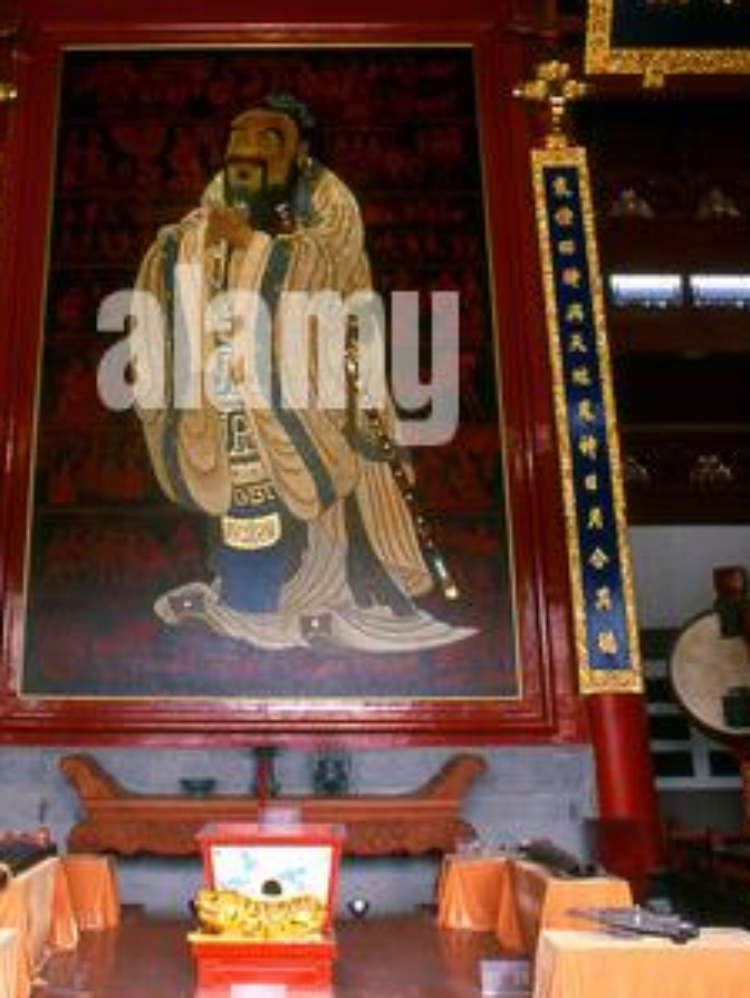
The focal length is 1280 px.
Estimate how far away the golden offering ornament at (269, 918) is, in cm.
304.8
